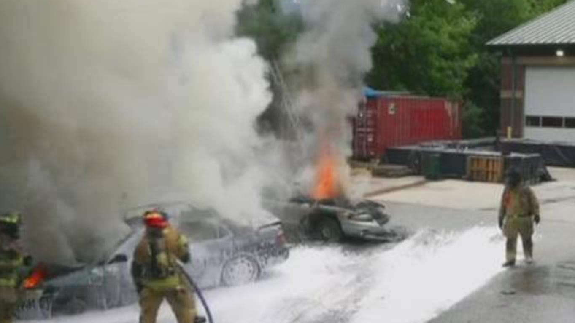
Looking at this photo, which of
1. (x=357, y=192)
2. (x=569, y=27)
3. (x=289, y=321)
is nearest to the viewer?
(x=289, y=321)

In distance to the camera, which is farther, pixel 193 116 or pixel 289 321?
pixel 193 116

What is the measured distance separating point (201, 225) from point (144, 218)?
232 cm

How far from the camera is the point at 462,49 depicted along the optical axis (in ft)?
119

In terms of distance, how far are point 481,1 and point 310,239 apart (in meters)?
26.9

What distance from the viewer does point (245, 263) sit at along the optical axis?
11646mm

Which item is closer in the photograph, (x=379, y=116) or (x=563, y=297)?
(x=563, y=297)

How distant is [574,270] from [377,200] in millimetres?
8305

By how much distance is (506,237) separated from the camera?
13.5m

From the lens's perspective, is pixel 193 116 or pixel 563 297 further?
pixel 193 116

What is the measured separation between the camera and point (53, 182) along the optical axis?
37.4ft

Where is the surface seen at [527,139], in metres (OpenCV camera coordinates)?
(8.81, -0.82, 31.99)

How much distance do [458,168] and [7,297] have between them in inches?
674

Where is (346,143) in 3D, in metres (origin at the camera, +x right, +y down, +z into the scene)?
(1.18, -0.36, 17.68)

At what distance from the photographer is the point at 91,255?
10.5 metres

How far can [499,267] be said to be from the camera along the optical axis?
12844 millimetres

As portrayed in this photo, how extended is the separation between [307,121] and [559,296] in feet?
27.3

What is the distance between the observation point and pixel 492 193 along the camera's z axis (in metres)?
21.6

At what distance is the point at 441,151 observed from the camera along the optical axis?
982 inches

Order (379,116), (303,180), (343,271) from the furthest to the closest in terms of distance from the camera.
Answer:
(379,116) → (303,180) → (343,271)

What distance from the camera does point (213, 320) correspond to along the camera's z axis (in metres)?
9.93

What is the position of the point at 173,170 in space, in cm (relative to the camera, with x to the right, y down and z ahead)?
(-166, 14, 1288)

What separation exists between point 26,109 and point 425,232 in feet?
25.7
